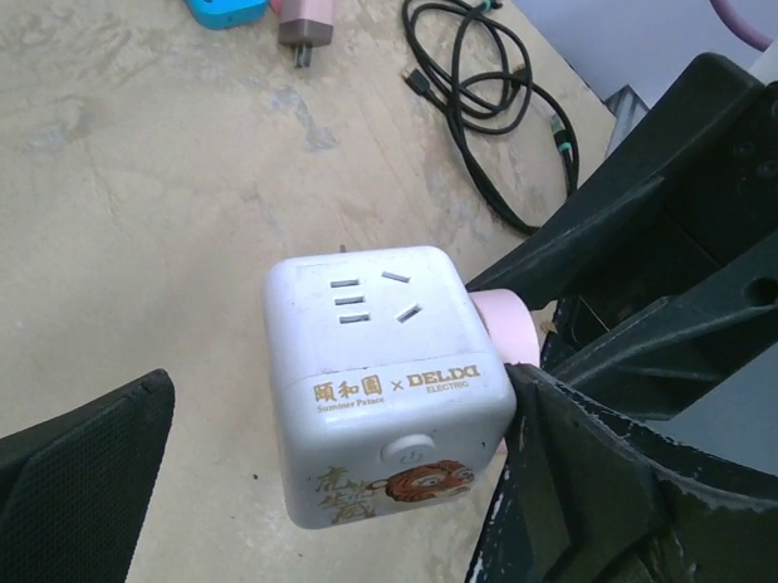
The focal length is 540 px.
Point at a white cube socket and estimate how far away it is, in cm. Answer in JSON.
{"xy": [392, 391], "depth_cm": 12.3}
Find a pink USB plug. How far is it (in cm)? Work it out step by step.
Location: (307, 16)
Edges: (280, 23), (332, 23)
Size in pixels = 332 - 280 = 52 px
Real size ≈ 3.7 cm
Depth = focal length · real size / size in pixels = 540 · 3.7 / 52 = 38.4 cm
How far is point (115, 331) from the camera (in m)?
0.28
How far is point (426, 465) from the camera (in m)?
0.13
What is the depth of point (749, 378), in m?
0.60
